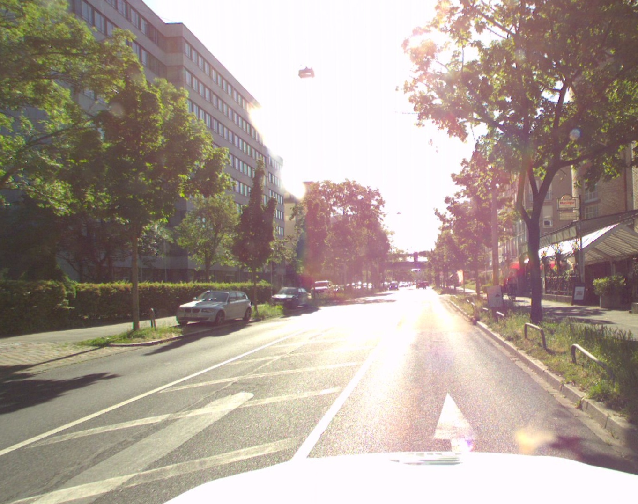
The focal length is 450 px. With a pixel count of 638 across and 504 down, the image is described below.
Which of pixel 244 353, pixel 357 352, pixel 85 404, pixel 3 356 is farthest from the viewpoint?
pixel 3 356

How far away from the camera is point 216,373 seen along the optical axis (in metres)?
8.52

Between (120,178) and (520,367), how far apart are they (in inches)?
499

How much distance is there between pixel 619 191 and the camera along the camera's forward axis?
25527 mm

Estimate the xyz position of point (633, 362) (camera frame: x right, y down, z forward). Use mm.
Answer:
(4018, 1390, 5046)

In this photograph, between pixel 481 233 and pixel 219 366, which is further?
pixel 481 233

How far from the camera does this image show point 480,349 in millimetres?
9789

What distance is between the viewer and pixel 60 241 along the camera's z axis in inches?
1715

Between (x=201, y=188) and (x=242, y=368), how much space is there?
936 centimetres

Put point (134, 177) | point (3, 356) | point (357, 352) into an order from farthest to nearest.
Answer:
point (134, 177), point (3, 356), point (357, 352)

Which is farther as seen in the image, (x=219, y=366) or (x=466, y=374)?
(x=219, y=366)

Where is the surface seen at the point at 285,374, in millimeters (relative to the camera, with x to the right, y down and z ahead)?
(-494, 2064, 7905)

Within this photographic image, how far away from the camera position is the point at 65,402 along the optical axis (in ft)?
23.5

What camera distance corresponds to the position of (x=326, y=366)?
8500 millimetres

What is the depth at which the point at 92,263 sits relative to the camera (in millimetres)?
46982

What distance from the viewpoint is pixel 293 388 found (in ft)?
22.0

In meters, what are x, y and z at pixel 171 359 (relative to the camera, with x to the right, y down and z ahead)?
(-3.14, 2.40, 11.02)

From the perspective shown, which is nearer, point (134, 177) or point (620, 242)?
point (134, 177)

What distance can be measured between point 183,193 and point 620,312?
15430 millimetres

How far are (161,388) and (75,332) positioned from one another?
447 inches

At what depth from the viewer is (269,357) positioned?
385 inches

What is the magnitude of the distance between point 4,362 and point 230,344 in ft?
15.2

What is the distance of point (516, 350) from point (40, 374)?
31.1 ft
